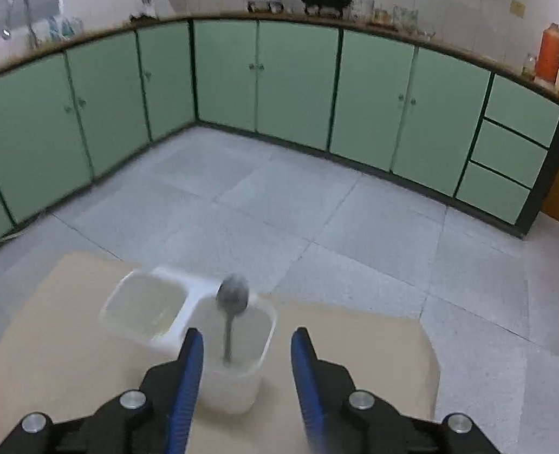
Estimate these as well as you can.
please estimate depth for the point at <515, 281>
No need to be exact.
Answer: From the look of it, the point at <515, 281> is 1.2 metres from the camera.
Please report the distance between the lens and the point at <262, 139>. No need to be exact.
Answer: The z-distance from the camera to the point at <262, 139> is 2.0 metres.
Estimate how far from the lens the point at <447, 148> is. No need to be exact.
Answer: The picture puts the point at <447, 148> at a depth of 1.4 metres.
Seen from the camera, which is farther off, the point at <394, 8> or the point at <444, 195>?
Answer: Seen from the camera, of the point at <394, 8> and the point at <444, 195> the further one is the point at <444, 195>.
Report the point-to-point distance between the point at <108, 29> and the point at <447, 148>. No need to be exact.
Answer: The distance separating the point at <108, 29> and the point at <447, 148> is roughly 1.7 metres.
How far off is the point at <515, 281> from the point at <262, 139>? No need to be exact.
Answer: The real-world distance between the point at <262, 139> and the point at <515, 281> is approximately 1.6 metres.
Does the camera see the point at <94, 21> at a greater distance than the point at <108, 29>? Return a boolean.
Answer: true
Please give distance of the point at <94, 21> from the point at <444, 195>. No need to be exact.
Answer: The distance of the point at <94, 21> from the point at <444, 195> is about 2.3 metres.
